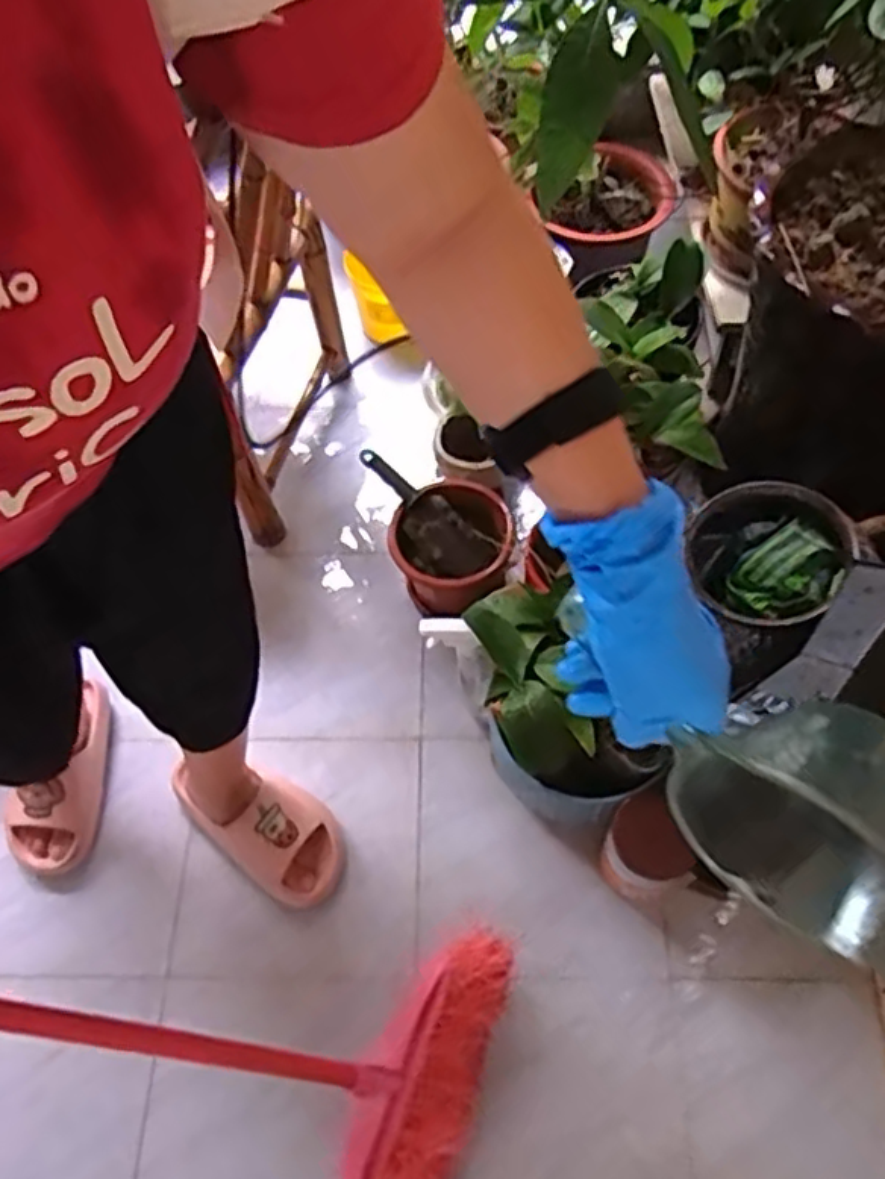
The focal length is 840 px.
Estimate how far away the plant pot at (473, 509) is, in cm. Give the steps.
Opposite edges: (451, 479), (451, 617)
Physical size: about 20.0 cm
Size in the image = 617 - 479 = 138 px
Depth = focal length * physical size / size in the image = 840 * 20.0 / 138 = 121.7 cm
